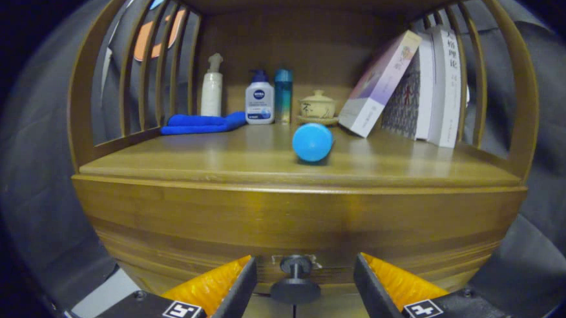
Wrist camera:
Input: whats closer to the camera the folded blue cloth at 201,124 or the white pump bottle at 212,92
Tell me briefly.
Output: The folded blue cloth is closest.
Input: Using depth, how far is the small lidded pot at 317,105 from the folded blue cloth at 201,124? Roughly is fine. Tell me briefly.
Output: ~8in
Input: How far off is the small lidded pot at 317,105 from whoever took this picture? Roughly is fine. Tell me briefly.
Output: That's 15in.
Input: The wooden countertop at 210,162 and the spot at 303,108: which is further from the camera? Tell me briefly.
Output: The spot at 303,108.
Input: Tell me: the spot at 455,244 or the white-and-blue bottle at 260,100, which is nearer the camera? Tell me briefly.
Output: The spot at 455,244, by the look of it.
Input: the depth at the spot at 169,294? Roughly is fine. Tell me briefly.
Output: That's 3in.
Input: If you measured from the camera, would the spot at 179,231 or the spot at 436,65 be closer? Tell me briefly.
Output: The spot at 179,231, it seems.
